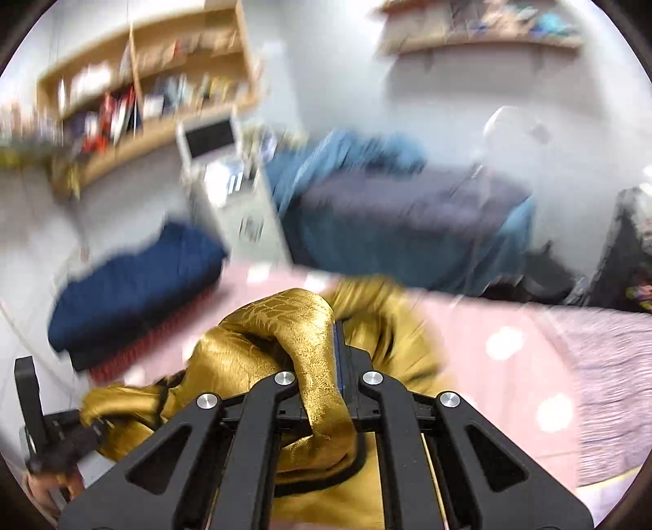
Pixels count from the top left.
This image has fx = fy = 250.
**Question:** How far is the point at (x=170, y=80) from the point at (x=450, y=101) in mm? Roughly is fine. Number only.
**Answer:** 1758

**Question:** ok so the point at (x=111, y=271) and the point at (x=470, y=93), which one is further away from the camera in this shot
**Answer:** point at (x=470, y=93)

**Question:** Find the distance between the point at (x=170, y=80) and the camera. Report lengths in mm. Roughly is fine. Number only.
**Answer:** 1034

**Question:** How far is the point at (x=457, y=348) from me, looking through this camera in mm? Roughly is fine. Number only.
**Answer:** 423

**Question:** Compare the depth of the point at (x=461, y=221) and the point at (x=381, y=218); which is closer to the camera?
**Answer:** point at (x=461, y=221)

